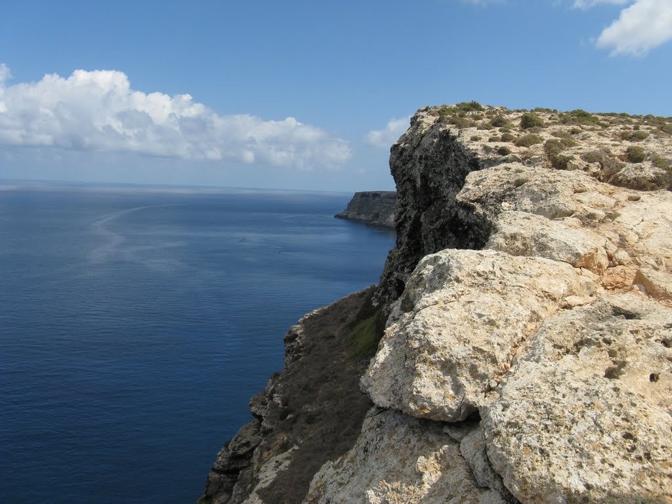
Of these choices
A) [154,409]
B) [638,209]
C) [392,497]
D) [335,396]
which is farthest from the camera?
[154,409]

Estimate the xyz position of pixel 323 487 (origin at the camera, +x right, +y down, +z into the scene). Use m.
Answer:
(-0.34, 6.62, 14.56)

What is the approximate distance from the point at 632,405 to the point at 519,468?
2.60m

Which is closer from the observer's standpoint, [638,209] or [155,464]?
[638,209]

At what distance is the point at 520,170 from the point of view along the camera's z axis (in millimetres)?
24922

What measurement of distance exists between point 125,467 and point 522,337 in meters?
53.7

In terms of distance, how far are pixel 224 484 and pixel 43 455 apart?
28446mm

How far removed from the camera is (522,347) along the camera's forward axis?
1263 cm

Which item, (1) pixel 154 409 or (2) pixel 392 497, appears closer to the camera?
(2) pixel 392 497

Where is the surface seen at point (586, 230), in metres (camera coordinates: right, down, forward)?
(8.74, -0.74, 18.06)

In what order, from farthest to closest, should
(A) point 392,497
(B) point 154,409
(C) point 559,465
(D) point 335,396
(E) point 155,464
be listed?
(B) point 154,409 > (E) point 155,464 > (D) point 335,396 > (A) point 392,497 > (C) point 559,465

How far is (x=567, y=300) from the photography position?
14.4m

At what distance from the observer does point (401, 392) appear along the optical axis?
1233 cm

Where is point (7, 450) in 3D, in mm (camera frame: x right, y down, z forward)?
(-34798, 21032, 54844)

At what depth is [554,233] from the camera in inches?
686

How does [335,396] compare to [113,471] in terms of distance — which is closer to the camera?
[335,396]

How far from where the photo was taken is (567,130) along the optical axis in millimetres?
37500

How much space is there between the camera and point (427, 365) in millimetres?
12180

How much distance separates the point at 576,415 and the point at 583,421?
6.7 inches

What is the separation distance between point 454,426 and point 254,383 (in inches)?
2520

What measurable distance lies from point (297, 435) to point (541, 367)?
24804 millimetres

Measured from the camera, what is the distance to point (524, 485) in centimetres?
922

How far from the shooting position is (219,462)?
129 feet
